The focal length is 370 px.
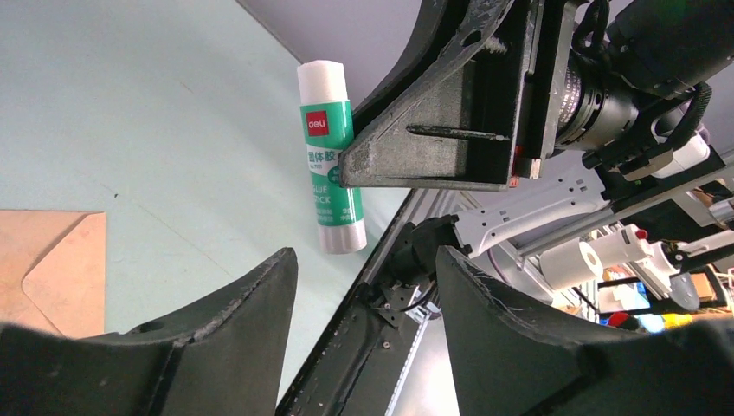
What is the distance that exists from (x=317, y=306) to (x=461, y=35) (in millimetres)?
436

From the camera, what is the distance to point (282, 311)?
4.84 inches

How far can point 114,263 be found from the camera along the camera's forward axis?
1.343ft

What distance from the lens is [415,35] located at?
0.182 m

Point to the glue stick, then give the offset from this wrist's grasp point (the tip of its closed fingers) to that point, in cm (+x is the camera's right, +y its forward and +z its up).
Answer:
[329,156], offset (-1.4, -0.5, 3.9)

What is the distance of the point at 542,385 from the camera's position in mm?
58

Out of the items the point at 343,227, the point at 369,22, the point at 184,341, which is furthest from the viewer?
the point at 369,22

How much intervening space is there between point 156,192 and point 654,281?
1.413m

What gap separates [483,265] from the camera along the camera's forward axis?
772mm

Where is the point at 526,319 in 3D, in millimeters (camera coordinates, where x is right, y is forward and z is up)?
(33, 77, -23)

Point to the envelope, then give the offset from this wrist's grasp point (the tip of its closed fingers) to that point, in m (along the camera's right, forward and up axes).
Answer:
[53,269], offset (-0.322, 0.227, -0.044)

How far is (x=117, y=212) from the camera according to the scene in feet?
1.424

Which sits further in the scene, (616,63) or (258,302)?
(616,63)

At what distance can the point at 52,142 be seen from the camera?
0.430 metres

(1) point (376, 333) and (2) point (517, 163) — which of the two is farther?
(1) point (376, 333)

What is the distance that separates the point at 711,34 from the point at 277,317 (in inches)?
8.70

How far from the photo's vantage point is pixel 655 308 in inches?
57.90

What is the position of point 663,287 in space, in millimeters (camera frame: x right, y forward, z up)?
(948, 1190, -254)
